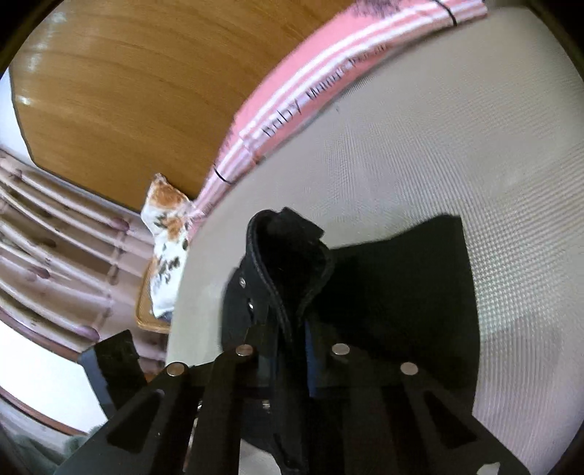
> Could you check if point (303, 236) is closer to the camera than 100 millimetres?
No
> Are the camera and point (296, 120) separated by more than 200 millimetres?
Yes
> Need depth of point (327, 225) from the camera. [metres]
0.231 metres
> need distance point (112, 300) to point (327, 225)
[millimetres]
1282 millimetres
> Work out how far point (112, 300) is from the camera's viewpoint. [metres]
0.937 metres
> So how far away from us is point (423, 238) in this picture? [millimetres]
137 millimetres
